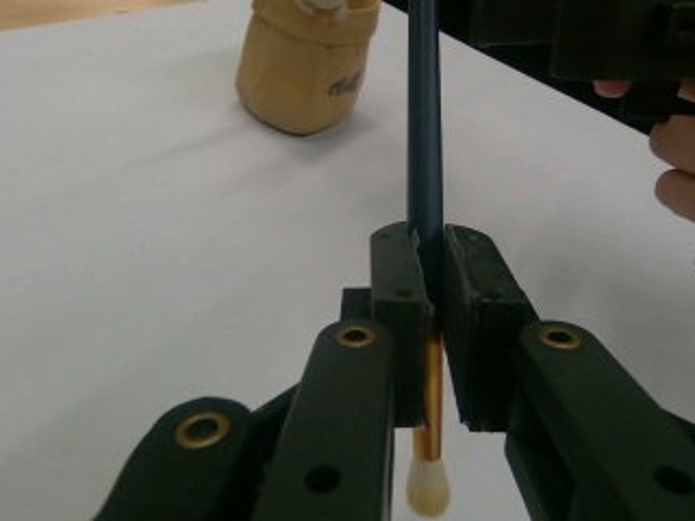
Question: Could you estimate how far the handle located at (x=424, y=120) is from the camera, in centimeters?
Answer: About 9.0cm

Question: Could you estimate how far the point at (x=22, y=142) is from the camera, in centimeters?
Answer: About 24.6cm

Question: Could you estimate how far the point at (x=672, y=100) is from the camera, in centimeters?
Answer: About 16.0cm

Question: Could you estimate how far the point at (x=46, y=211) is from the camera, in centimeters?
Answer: About 21.9cm

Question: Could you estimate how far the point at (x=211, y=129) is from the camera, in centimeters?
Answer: About 28.9cm

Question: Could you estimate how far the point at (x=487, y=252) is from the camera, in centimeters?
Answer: About 8.9cm

